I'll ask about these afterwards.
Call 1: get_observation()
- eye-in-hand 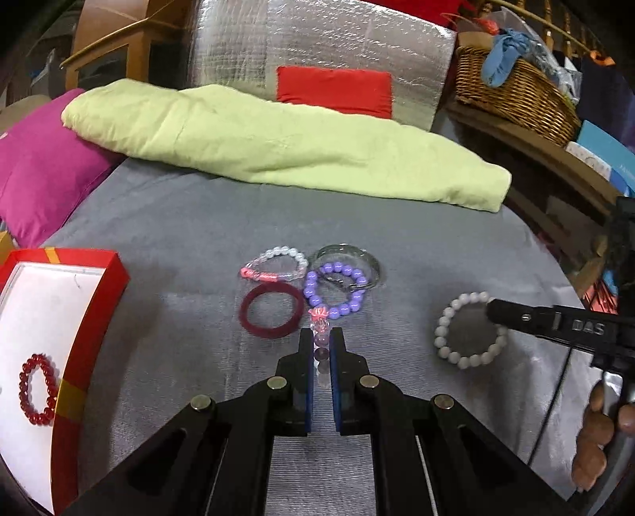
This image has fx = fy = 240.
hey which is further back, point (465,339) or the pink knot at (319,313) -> point (465,339)
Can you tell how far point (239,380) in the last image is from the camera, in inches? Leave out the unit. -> 5.4
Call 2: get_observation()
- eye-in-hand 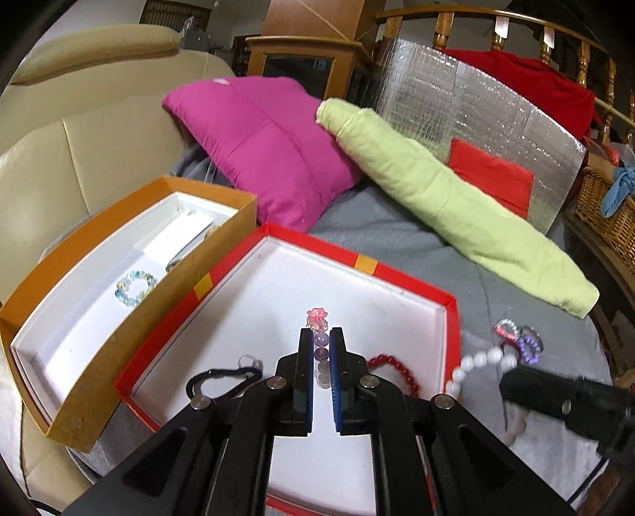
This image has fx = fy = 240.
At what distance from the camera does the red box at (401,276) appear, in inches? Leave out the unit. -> 11.0
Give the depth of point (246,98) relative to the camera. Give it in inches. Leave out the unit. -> 13.4
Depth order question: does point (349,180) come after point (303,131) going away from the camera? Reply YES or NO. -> YES
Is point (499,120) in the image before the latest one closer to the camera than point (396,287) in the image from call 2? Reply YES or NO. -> NO
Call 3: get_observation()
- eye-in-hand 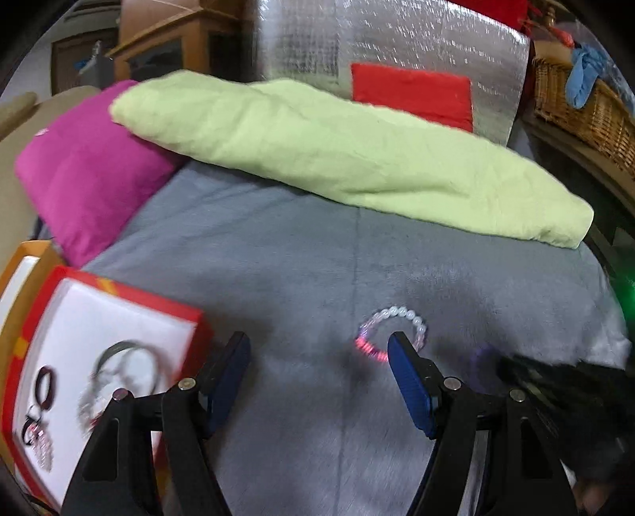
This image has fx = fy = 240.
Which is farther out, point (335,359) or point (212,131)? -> point (212,131)
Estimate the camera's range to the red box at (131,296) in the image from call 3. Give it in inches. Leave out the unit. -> 6.4
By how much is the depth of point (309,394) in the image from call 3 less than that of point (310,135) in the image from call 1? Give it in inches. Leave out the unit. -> 6.6
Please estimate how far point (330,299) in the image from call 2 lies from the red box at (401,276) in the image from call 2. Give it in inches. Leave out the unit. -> 3.6
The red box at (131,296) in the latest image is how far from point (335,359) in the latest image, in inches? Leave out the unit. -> 6.9
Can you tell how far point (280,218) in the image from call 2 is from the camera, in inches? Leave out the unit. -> 13.4
